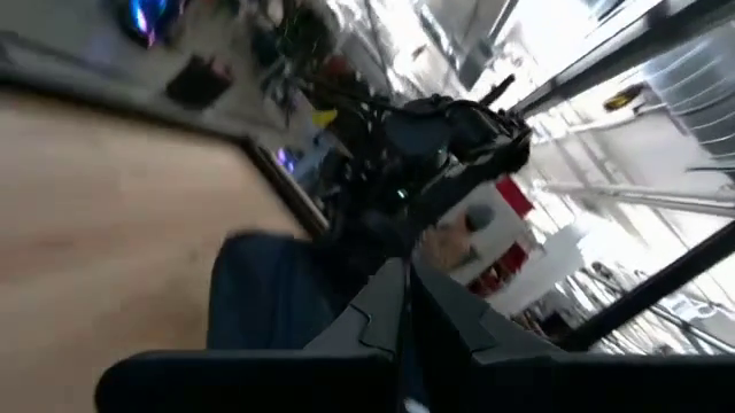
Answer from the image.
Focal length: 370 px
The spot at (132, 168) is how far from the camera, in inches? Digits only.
14
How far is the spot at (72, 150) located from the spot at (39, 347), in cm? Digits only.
18
